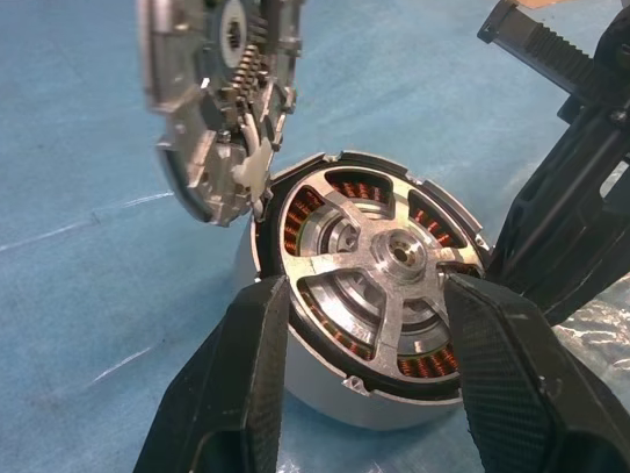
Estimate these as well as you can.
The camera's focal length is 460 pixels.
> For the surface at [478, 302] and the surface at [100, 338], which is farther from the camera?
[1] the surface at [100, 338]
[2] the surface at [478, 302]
[1]
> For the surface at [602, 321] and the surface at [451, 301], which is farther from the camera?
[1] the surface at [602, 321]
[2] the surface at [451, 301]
[1]
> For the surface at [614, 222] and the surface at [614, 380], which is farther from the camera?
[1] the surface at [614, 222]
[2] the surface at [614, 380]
[2]
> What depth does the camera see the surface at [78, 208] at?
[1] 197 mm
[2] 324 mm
[1]
